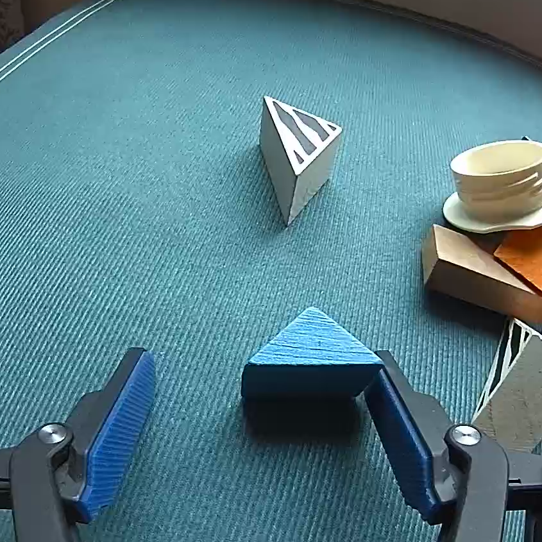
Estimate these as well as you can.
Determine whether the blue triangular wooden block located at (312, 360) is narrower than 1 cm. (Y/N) N
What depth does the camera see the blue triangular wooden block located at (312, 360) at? 98 mm
